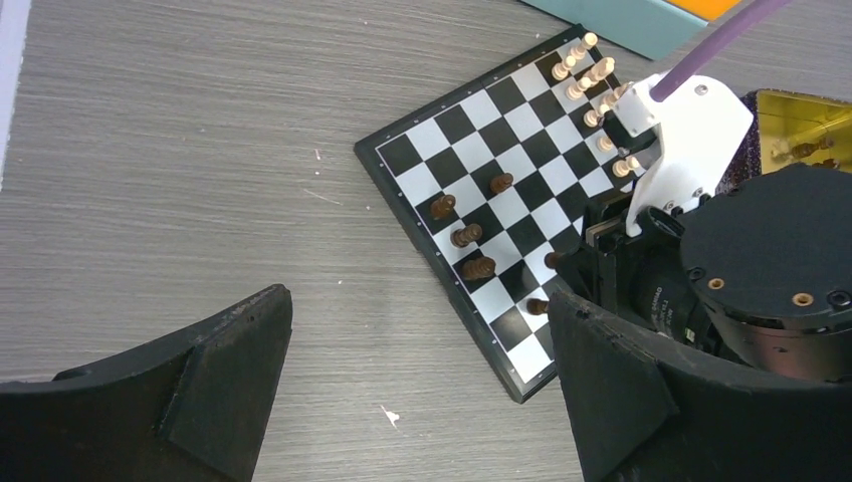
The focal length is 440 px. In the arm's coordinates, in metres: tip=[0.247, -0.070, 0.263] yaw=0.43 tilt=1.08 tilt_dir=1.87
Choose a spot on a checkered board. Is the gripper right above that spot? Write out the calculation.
Checkered board: pixel (501, 128)
Spot straight below the gripper: (359, 314)
Error right in the image ≈ 0.131 m
Error up in the image ≈ 0.180 m
Image right, in the arm's axes = (cos(yaw), sin(yaw)) = (cos(0.43), sin(0.43)) = (0.909, 0.417)
Image up, in the arm's axes = (-sin(yaw), cos(yaw)) = (-0.417, 0.909)
Move = error right × image right + error up × image up = 0.131 × (0.909, 0.417) + 0.180 × (-0.417, 0.909) = (0.044, 0.218) m
New position = tip + move = (0.247, -0.070) + (0.044, 0.218) = (0.291, 0.148) m
Distance to move = √(0.044² + 0.218²) = 0.222 m
Lined up (within 0.02 m)? 0.222 ≥ 0.02, so no
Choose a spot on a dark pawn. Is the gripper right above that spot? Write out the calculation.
Dark pawn: pixel (477, 270)
Spot straight below the gripper: (359, 314)
Error right in the image ≈ 0.093 m
Error up in the image ≈ 0.035 m
Image right, in the arm's axes = (cos(yaw), sin(yaw)) = (cos(0.43), sin(0.43)) = (0.909, 0.417)
Image up, in the arm's axes = (-sin(yaw), cos(yaw)) = (-0.417, 0.909)
Move = error right × image right + error up × image up = 0.093 × (0.909, 0.417) + 0.035 × (-0.417, 0.909) = (0.070, 0.071) m
New position = tip + move = (0.247, -0.070) + (0.070, 0.071) = (0.317, 0.001) m
Distance to move = √(0.070² + 0.071²) = 0.100 m
Lined up (within 0.02 m)? 0.100 ≥ 0.02, so no
